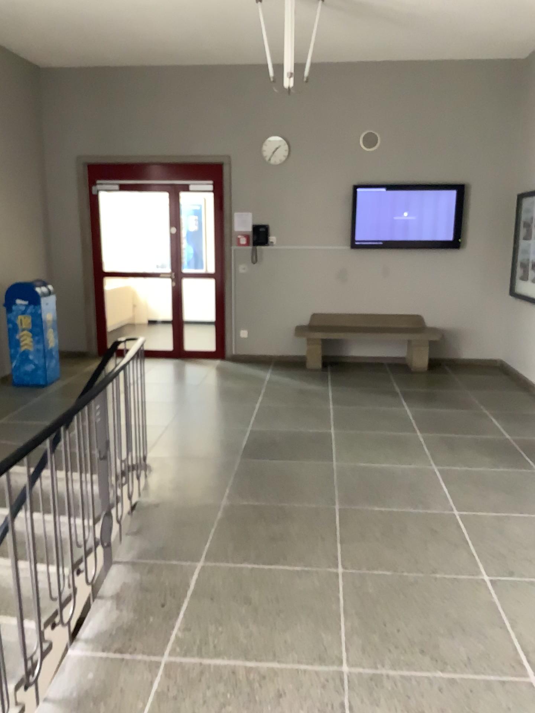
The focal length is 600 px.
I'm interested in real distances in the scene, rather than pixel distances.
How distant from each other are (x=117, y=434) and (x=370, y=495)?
1572mm

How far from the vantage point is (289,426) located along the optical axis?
495 centimetres

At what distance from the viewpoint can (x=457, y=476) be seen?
3.96 meters

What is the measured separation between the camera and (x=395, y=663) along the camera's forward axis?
7.43 ft

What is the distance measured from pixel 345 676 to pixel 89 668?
3.11 feet

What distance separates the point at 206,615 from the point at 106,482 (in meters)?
0.82

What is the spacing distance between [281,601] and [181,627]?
452 millimetres

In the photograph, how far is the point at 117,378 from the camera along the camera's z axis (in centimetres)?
373

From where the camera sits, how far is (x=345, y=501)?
3607 mm

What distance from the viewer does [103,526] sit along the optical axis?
2861 mm

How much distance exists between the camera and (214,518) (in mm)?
3402

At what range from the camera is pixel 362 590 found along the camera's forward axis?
8.91 ft

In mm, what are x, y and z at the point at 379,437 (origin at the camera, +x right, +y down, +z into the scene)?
(879, 692, 4664)

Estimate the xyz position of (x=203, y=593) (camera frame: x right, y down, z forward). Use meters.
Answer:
(-0.28, 1.10, 2.69)

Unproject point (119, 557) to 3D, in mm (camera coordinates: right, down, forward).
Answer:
(-731, 1040, 2982)

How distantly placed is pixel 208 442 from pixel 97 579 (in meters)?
1.93

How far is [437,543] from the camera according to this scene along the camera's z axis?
123 inches
